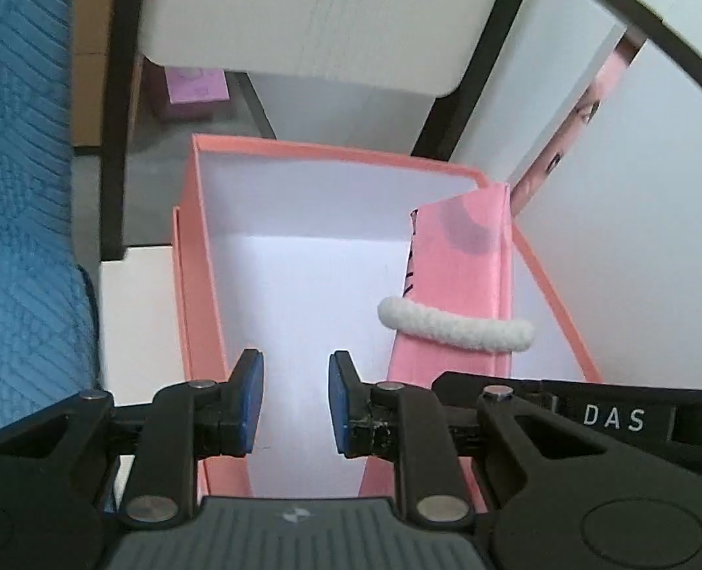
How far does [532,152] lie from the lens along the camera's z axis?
49.3 cm

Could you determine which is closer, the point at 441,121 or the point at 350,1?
the point at 350,1

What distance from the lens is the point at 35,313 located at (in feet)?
1.199

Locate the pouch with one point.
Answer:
[458, 283]

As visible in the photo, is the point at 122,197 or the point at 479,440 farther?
the point at 122,197

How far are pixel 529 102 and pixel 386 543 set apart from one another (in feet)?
1.676

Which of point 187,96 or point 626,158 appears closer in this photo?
point 626,158

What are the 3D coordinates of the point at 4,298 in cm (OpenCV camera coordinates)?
(-30.2, 1.7, 35.6)

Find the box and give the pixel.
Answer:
(195,256)

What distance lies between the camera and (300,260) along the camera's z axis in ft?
1.745

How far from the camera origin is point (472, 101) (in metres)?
0.495

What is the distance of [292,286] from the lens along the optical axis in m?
0.507

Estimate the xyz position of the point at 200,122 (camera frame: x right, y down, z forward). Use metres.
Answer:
(-0.390, -0.427, 1.207)

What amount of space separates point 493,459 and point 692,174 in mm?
412

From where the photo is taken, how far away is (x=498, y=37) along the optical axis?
1.437 ft

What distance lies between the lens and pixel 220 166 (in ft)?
1.437

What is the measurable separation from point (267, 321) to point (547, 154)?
0.354m

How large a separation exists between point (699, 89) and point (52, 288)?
0.620 metres

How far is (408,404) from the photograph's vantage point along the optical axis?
9.9 cm
